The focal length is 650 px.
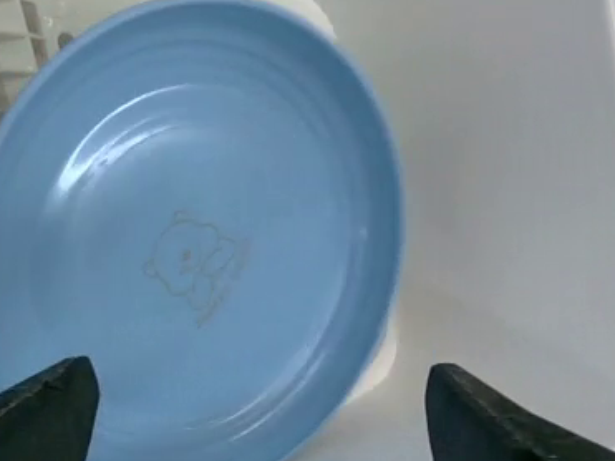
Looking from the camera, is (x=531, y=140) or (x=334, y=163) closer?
(x=334, y=163)

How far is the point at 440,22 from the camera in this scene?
1.170 feet

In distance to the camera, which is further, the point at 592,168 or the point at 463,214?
the point at 463,214

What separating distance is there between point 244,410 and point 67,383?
0.154 meters

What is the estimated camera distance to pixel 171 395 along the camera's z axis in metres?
0.257

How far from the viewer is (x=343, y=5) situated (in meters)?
0.379

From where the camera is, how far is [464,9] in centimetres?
34.7

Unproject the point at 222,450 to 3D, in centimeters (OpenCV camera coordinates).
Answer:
(-3.6, 9.2, 26.5)

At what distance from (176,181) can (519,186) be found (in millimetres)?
181

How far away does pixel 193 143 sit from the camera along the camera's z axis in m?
0.265

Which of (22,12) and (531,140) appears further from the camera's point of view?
(531,140)

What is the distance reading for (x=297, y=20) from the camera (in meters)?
0.267

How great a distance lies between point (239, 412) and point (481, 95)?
8.10 inches

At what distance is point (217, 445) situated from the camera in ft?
0.866

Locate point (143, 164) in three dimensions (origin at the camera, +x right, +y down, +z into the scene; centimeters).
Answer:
(-6.3, -2.5, 25.1)

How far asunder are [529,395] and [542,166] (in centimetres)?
11.4

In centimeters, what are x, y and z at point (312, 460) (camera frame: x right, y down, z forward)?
(0.2, 10.8, 29.7)

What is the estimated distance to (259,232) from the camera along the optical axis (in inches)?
11.21

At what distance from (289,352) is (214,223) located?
6.8 centimetres

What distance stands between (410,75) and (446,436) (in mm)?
276

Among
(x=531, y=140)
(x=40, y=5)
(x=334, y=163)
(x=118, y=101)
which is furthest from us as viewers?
(x=531, y=140)

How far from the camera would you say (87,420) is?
143mm

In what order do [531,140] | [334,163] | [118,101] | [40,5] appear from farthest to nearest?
[531,140] → [334,163] → [40,5] → [118,101]
